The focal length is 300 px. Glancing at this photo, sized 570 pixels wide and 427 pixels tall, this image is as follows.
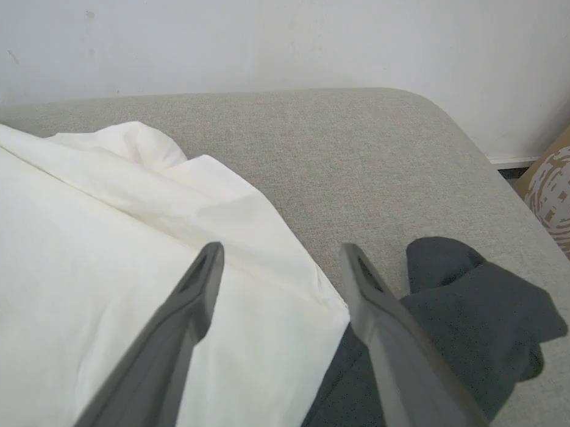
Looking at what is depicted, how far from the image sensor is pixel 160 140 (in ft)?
0.773

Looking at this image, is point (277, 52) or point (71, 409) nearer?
point (71, 409)

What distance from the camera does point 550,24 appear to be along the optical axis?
484 mm

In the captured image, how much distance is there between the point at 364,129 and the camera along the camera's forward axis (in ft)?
1.069

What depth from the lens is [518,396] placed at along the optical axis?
17.4 cm

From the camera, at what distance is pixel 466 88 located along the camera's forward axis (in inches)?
22.36

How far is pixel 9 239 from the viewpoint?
190 millimetres

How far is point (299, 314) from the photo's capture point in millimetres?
183

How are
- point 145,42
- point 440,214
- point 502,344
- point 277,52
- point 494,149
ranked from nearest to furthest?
point 502,344, point 440,214, point 145,42, point 277,52, point 494,149

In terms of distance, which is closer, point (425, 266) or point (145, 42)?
point (425, 266)

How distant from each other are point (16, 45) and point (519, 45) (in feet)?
2.580

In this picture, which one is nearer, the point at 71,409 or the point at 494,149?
the point at 71,409

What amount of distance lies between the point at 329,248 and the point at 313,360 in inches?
3.03

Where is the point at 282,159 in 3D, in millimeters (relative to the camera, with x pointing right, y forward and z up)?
(-3, 276, 49)

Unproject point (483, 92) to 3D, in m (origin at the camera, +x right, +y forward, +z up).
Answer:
(0.388, 0.582, 0.237)

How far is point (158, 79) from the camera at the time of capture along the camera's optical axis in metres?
0.461

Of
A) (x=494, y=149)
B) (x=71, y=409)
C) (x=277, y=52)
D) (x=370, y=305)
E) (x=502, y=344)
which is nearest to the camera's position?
(x=370, y=305)

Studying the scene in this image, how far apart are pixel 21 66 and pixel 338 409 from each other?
0.571m

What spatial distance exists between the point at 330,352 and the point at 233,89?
1.453ft

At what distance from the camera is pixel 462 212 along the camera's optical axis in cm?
26.3

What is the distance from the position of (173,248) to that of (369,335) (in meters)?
0.148

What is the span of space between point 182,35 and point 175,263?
37.0cm

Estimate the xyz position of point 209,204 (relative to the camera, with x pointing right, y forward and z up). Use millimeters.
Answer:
(-51, 204, 6)
